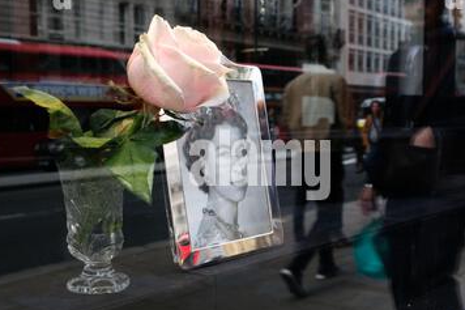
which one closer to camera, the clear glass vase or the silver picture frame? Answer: clear glass vase
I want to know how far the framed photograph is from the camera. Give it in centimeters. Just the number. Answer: 98.2
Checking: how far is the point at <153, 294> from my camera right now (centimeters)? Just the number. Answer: 89.6
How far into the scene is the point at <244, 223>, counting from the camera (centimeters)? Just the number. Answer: 99.1
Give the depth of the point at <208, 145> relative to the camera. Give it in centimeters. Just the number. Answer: 95.4
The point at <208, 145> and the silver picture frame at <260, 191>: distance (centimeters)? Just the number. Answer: 9.2
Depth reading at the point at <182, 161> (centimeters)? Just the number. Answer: 93.0
